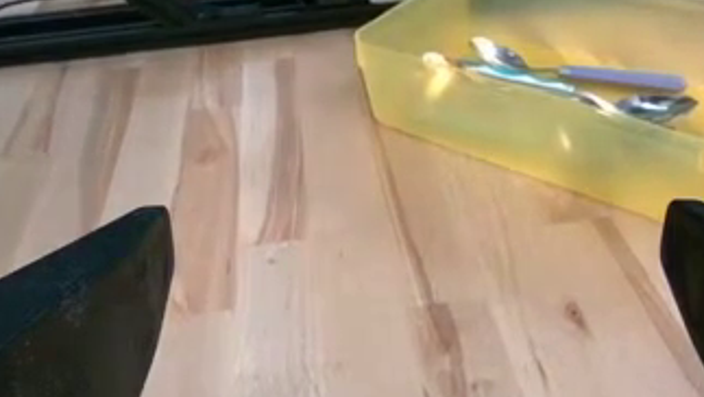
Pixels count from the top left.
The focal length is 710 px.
Q1. What's the camera depth reading for the surface at (280,306)? Roughly is fine.
A1. 386 millimeters.

Q2. How far back from the lens is the surface at (615,291)? Roughly is fine.
A2. 375 millimeters.

Q3. Which object has the greater depth, the surface at (552,356) or the surface at (116,369)?
A3. The surface at (552,356).

Q4. Find the distance between the surface at (576,75) and the camera. Roughly is fine.
A4. 543 millimeters.

Q5. Could you estimate how far the surface at (264,258) is from the camera? Roughly is fine.
A5. 416 millimeters.

Q6. Report the depth value at the surface at (665,142). Roughly is fine.
A6. 377 millimeters.

